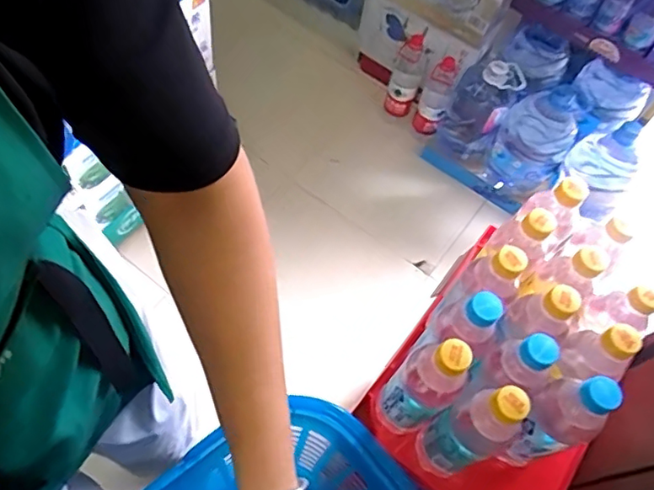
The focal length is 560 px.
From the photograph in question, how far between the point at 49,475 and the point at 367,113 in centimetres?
144.2

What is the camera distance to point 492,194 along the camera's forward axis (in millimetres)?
1674

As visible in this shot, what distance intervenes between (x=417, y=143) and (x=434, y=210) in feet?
0.763

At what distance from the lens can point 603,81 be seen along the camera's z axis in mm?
1641

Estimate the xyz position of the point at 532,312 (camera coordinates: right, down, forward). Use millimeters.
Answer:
(208, 69, 575)

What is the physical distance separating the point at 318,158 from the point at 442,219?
41.7 cm

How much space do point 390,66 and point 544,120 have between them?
0.493m

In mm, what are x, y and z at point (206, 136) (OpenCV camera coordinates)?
(-74, -66, 340)

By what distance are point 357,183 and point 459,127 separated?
1.093ft

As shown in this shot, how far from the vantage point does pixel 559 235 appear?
635 millimetres

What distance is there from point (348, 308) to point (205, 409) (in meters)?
0.611

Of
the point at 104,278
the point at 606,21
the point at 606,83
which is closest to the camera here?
the point at 104,278

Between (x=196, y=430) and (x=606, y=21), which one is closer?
(x=196, y=430)

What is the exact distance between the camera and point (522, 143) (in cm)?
151.3

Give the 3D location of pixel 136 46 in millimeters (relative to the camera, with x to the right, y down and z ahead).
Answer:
(-93, -97, 269)

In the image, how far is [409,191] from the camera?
1.666 metres

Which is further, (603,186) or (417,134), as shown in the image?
(417,134)

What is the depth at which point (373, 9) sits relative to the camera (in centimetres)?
165.5

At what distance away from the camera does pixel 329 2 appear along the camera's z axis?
5.777ft

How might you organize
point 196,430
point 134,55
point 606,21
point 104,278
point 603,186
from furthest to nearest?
point 603,186
point 606,21
point 196,430
point 104,278
point 134,55

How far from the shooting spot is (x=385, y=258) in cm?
160.6

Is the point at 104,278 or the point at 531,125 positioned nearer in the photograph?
the point at 104,278

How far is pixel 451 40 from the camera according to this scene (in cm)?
155.6
